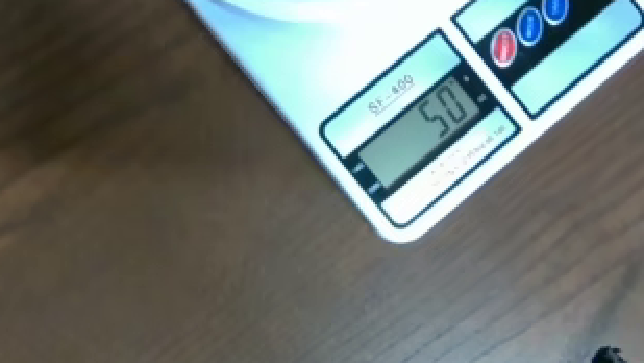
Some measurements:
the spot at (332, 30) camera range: 28.5 centimeters.
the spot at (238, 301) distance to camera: 29.6 centimeters.
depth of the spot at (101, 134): 30.0 centimeters.
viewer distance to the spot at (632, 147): 31.3 centimeters.
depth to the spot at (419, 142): 29.0 centimeters.
